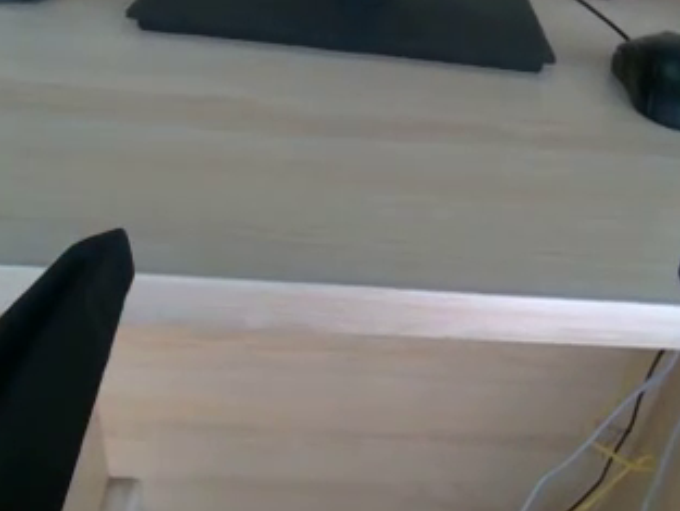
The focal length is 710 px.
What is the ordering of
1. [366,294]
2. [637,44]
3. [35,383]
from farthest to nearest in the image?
1. [637,44]
2. [366,294]
3. [35,383]

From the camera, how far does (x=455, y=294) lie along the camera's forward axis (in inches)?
8.02

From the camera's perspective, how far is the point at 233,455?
91.3 cm

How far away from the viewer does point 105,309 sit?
0.117m

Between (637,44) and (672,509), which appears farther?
(672,509)

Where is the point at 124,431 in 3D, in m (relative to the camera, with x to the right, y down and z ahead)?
(-0.272, 0.223, 0.882)

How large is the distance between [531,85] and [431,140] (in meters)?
0.091

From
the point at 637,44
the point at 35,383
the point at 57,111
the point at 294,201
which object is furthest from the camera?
the point at 637,44

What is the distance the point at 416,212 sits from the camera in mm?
240

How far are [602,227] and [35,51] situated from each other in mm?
259

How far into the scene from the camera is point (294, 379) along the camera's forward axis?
2.746ft

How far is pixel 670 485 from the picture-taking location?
2.712 ft

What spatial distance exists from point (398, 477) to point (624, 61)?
0.718 meters

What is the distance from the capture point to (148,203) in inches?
9.09

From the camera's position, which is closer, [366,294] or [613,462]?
[366,294]

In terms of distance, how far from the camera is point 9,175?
9.41 inches

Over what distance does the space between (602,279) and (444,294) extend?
5.3 cm

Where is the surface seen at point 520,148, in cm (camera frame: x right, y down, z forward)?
(7.4, -4.4, 28.7)

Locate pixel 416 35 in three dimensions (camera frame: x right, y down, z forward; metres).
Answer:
(0.040, -0.116, 0.372)

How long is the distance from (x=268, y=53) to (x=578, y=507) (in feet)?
2.851

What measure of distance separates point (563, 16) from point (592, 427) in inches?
24.12

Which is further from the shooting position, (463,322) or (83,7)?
(83,7)

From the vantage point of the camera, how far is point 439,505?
0.979 m
